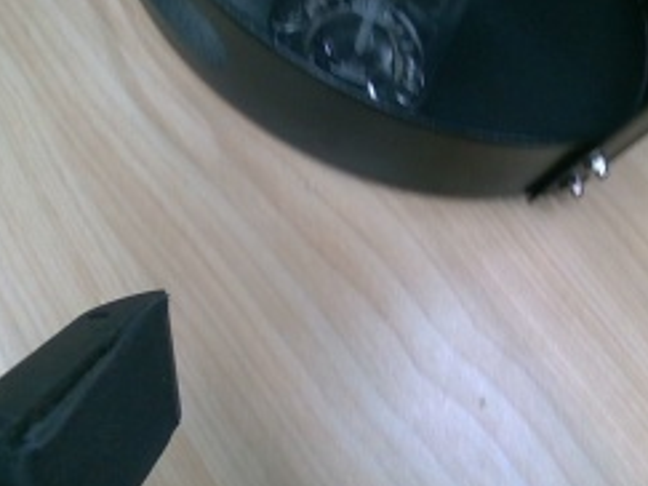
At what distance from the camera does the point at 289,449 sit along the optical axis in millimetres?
165

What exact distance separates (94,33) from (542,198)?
0.171 meters

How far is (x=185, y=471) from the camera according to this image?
0.157 meters

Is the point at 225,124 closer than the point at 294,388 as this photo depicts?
No

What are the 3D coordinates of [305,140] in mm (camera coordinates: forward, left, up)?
(199, 6, 35)

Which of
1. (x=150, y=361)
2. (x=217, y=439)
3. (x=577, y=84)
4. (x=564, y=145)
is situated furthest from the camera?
(x=577, y=84)

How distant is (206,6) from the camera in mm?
183

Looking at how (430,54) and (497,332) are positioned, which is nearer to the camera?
(497,332)

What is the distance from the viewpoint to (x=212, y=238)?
0.606ft

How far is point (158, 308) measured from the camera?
0.277ft

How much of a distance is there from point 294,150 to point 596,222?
0.408 ft

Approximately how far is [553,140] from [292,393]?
0.118 metres

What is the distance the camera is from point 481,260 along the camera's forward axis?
0.674 feet

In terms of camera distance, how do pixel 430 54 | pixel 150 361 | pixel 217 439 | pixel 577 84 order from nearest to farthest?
pixel 150 361, pixel 217 439, pixel 430 54, pixel 577 84

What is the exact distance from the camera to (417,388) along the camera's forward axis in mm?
181

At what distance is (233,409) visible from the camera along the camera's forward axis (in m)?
0.166

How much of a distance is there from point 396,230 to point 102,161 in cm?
9.6

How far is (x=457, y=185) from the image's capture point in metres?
0.204

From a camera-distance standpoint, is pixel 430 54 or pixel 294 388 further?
pixel 430 54

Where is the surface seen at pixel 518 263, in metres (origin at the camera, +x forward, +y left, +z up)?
(0.209, -0.073, -0.007)

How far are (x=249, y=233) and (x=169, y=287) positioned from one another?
0.097 feet

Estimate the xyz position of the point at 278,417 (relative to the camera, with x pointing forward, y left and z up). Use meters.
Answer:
(0.168, 0.013, -0.051)

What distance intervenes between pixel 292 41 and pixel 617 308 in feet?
0.515
